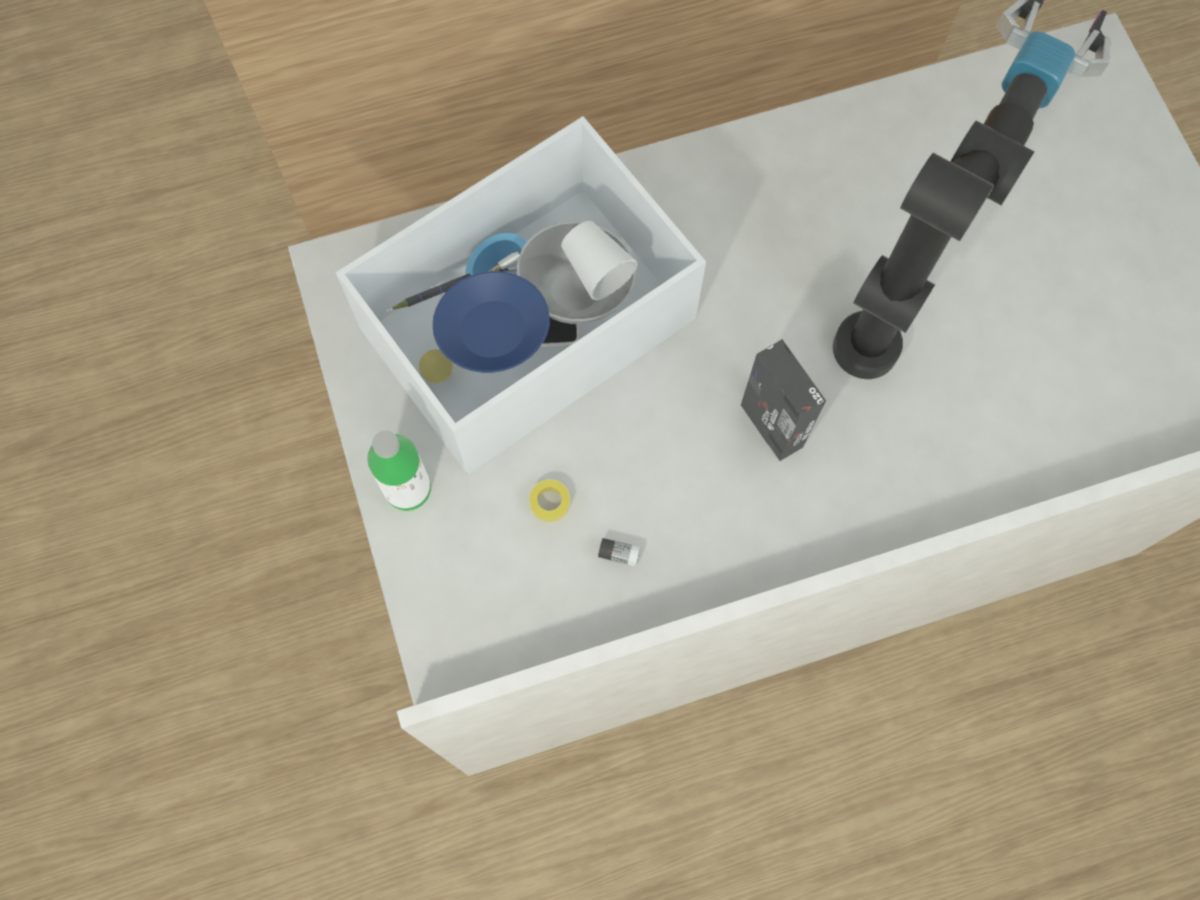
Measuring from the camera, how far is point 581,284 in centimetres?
164.6

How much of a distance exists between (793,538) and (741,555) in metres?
0.072

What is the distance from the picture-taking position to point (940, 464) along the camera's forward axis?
1644mm

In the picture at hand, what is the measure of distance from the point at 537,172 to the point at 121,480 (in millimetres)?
1179

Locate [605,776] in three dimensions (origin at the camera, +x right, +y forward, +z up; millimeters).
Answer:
(10, 2196, -577)

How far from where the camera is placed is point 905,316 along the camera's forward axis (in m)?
1.501

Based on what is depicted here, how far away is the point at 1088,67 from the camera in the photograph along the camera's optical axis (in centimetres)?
146.9

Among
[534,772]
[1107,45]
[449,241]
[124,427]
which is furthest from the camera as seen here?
[124,427]

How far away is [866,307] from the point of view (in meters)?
1.525

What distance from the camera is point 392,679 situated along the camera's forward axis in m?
2.249

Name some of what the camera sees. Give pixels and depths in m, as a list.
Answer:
- box (781, 400): 1.508 m
- plate (491, 322): 1.573 m

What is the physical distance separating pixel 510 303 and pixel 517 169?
17.6 cm

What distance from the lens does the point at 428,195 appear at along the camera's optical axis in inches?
93.51

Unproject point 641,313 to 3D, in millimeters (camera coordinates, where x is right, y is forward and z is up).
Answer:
(52, 1554, 171)

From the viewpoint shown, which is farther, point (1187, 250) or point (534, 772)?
point (534, 772)

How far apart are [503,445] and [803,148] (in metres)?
0.623

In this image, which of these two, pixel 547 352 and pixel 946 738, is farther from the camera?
pixel 946 738

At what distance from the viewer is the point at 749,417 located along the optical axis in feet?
5.450
